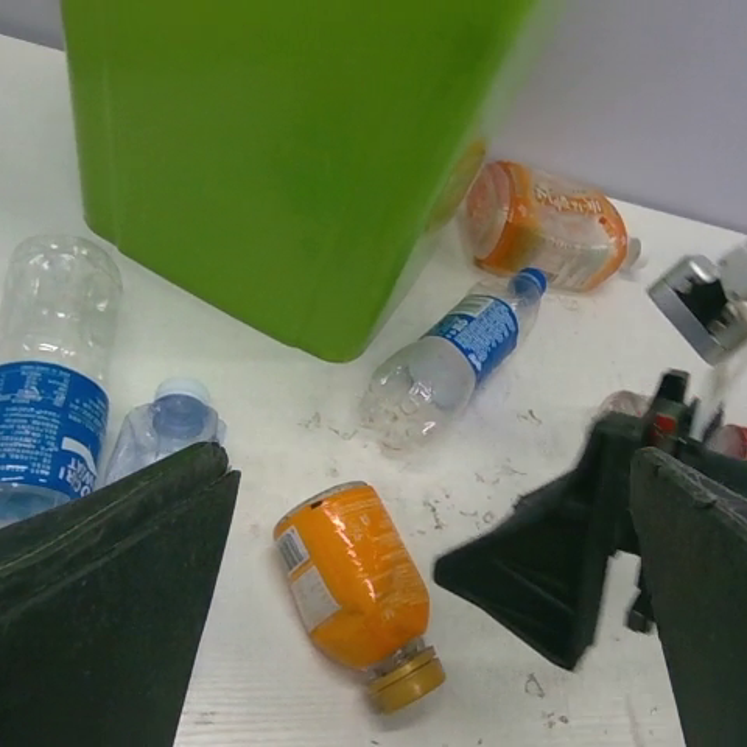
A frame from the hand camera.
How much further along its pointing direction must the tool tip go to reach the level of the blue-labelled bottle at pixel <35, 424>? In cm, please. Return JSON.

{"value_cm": 10.7}

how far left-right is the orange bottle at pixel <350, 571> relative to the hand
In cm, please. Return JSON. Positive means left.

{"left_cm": 4.7}

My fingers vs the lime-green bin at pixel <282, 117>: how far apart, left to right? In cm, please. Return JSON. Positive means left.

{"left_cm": 8.9}

